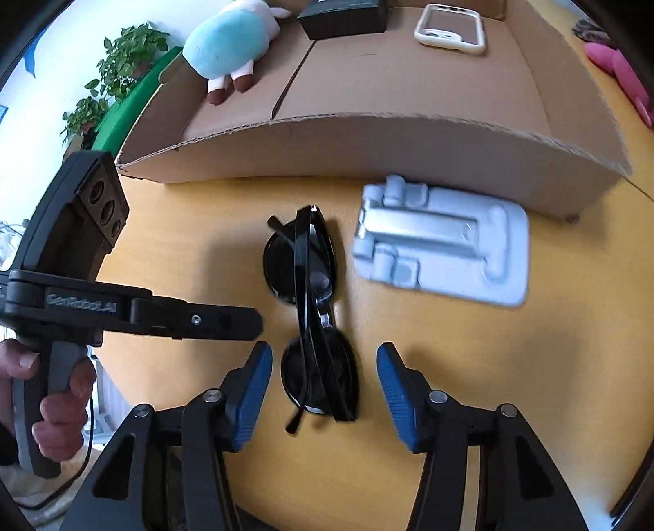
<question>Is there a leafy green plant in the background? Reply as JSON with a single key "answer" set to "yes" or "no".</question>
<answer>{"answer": "yes"}</answer>
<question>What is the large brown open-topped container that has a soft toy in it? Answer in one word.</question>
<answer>box</answer>
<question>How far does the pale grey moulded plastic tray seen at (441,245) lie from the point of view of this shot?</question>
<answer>about 5 inches</answer>
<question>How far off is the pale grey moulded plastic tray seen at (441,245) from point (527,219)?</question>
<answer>about 2 inches</answer>
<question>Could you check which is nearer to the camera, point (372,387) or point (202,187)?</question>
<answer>point (372,387)</answer>
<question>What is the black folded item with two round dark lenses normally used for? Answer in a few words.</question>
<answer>Shading eyes from sunlight</answer>
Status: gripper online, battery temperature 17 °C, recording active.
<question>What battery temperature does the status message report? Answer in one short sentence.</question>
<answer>The battery temperature is 17 °C.</answer>
